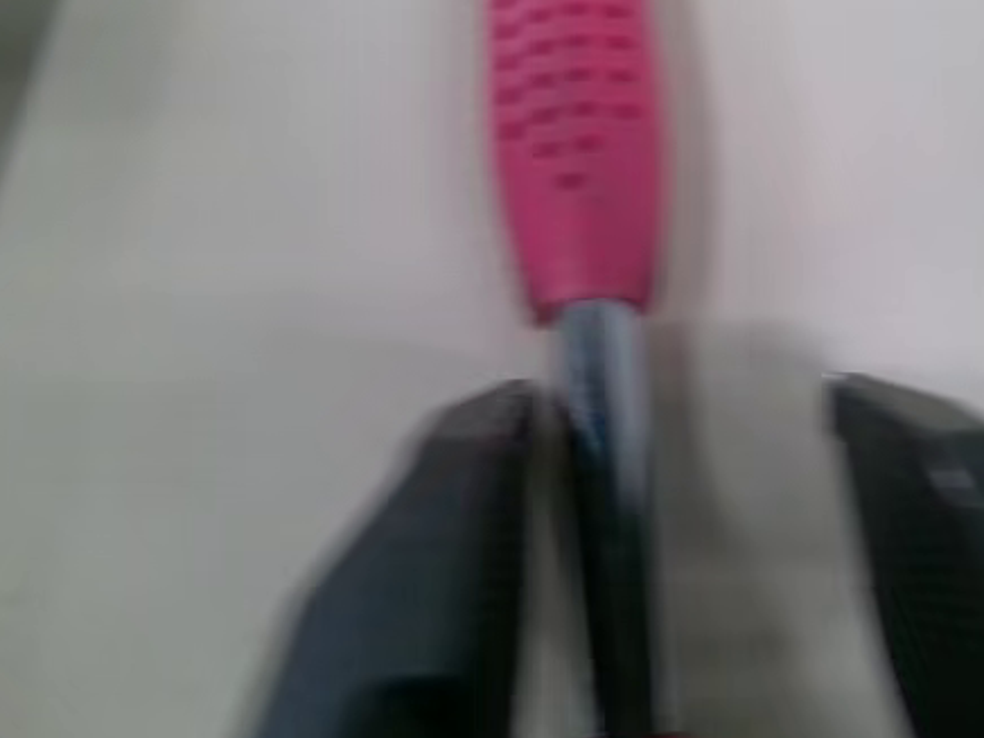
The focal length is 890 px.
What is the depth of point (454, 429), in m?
0.080
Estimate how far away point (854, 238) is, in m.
0.103
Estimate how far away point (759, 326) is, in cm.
10.1
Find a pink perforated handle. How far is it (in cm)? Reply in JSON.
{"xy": [572, 53], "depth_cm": 9.8}
